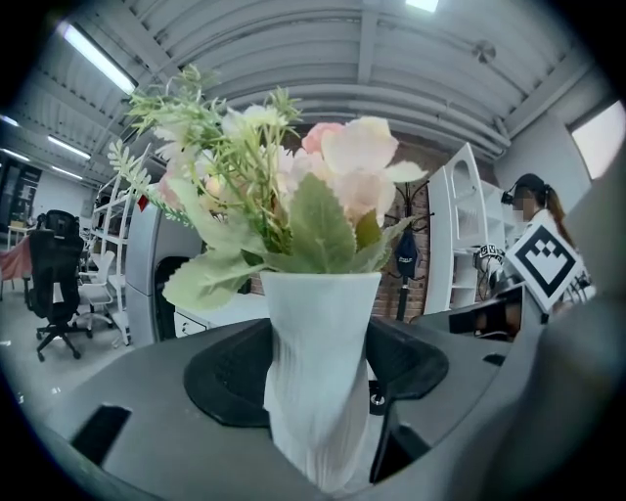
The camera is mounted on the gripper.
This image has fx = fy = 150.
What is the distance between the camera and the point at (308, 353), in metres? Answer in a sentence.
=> The estimated depth of the point at (308, 353) from the camera is 0.066 meters.
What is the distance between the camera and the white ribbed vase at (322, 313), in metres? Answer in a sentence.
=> The estimated depth of the white ribbed vase at (322, 313) from the camera is 0.064 meters.
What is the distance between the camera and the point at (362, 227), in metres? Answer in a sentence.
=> The estimated depth of the point at (362, 227) from the camera is 0.073 meters.
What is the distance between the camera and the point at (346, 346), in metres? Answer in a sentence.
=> The estimated depth of the point at (346, 346) from the camera is 0.068 meters.
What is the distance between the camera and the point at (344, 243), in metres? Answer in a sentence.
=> The estimated depth of the point at (344, 243) from the camera is 0.064 meters.
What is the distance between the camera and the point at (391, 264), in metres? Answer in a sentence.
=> The estimated depth of the point at (391, 264) from the camera is 1.111 meters.
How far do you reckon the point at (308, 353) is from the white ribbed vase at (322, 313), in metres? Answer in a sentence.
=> The straight-line distance between the point at (308, 353) and the white ribbed vase at (322, 313) is 0.025 meters.
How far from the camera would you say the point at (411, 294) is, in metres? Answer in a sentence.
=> The point at (411, 294) is at a depth of 1.073 meters.
